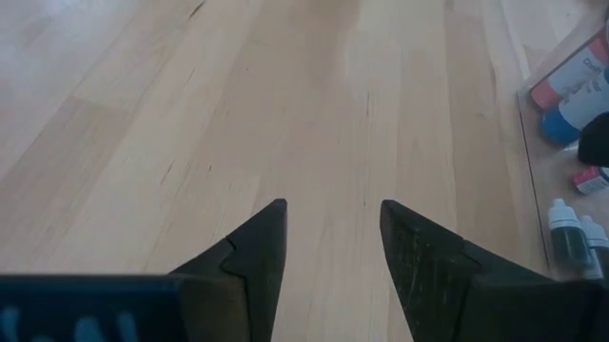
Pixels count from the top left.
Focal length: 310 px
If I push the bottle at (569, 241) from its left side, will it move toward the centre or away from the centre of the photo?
away from the centre
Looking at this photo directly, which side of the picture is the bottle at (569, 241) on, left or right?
right
